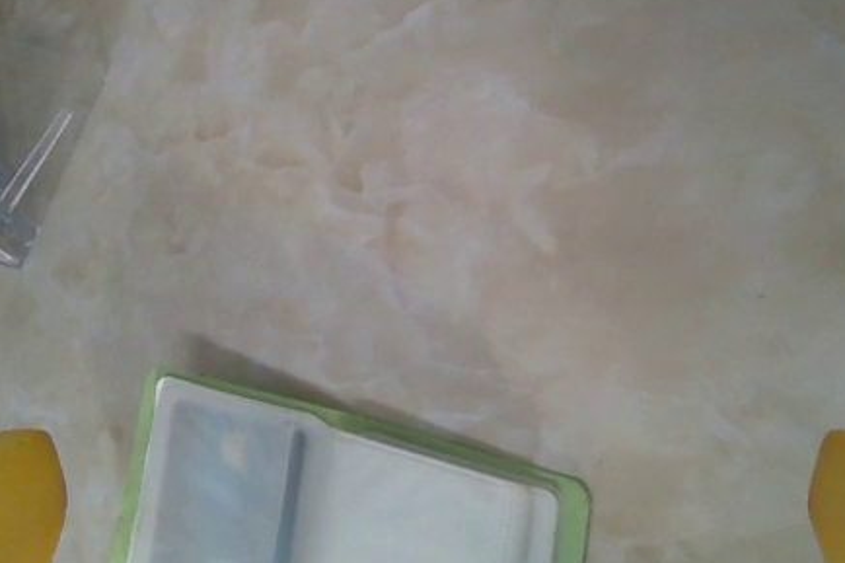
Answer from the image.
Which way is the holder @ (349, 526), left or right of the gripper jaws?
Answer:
left
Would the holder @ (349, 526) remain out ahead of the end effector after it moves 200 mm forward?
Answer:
no
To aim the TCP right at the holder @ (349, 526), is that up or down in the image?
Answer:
down
